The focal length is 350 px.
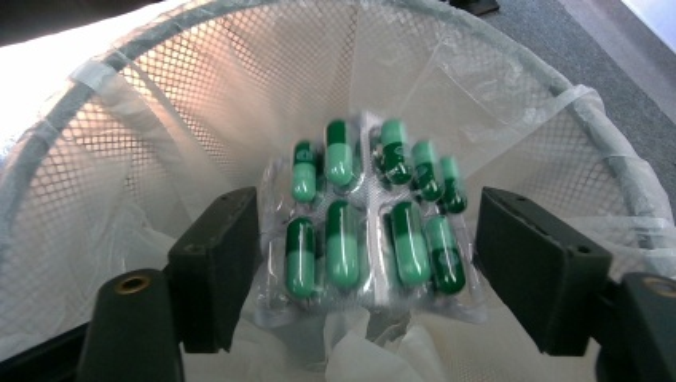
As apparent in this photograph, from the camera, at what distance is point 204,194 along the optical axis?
0.229 metres

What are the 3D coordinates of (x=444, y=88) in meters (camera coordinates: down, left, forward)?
(-0.050, -0.052, 0.168)

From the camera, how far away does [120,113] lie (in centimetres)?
14.4

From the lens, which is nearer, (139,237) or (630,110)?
(139,237)

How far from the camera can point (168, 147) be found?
0.176 meters

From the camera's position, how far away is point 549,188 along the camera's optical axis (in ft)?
0.508

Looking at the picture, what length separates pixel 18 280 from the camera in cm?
11.2

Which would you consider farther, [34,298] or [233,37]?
[233,37]

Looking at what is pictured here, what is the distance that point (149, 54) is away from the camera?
5.72 inches

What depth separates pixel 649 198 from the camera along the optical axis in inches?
4.93

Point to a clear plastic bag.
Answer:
[120,159]

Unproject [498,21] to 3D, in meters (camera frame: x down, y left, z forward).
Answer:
(-0.681, -0.647, 1.384)

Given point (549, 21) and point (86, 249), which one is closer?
point (86, 249)

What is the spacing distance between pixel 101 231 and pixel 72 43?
4.200ft

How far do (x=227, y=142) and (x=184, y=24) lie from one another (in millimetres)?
80

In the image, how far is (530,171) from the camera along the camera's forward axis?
0.161 metres

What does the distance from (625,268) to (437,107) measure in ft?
0.331

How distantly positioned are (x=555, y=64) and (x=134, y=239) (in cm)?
156.3
